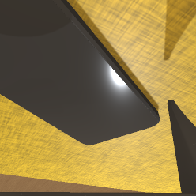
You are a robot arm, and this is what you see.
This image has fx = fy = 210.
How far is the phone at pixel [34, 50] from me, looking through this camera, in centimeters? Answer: 10.4 centimeters
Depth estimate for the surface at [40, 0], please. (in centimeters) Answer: 8.1 centimeters
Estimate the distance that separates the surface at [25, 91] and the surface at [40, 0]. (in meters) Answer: 0.063 meters
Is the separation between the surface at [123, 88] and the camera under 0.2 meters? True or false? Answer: True
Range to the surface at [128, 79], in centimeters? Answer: 12.8 centimeters
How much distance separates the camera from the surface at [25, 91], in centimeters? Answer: 13.1 centimeters
